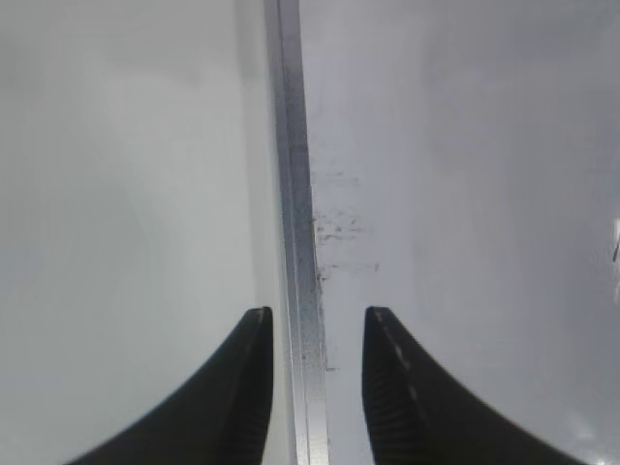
**Question:** What depth would a depth sensor at the camera report for pixel <367, 106>? In cm, please. No need to be exact. Just the number.
**Answer:** 26

**Question:** Roughly how far is pixel <210, 430> from the metal frame rail seen at <295, 243> in the actual scene? In cm, please. No need to be exact. Just the number.
**Answer:** 19

**Question:** Find the distance between pixel <341, 351> and the camera. In cm, please. No need to be exact. Just the number.
**Answer:** 26

**Question:** How far back from the lens is the metal frame rail seen at <295, 243>? In cm, please. No need to be exact. Just the number.
**Answer:** 26

**Question:** Pixel <210, 430> or pixel <317, 18>, farther from camera?
**Answer:** pixel <317, 18>

**Question:** Measure the straight-line distance from pixel <263, 107> to pixel <317, 18>. In cm, please. No need to be exact. Just the number.
**Answer:** 6

**Question:** Quick one: depth of pixel <389, 102>? In cm, please. No need to be exact. Just the number.
**Answer:** 26

**Question:** what is distance of pixel <614, 397> to the camera
In cm, please. No need to be exact. Just the number.
**Answer:** 28

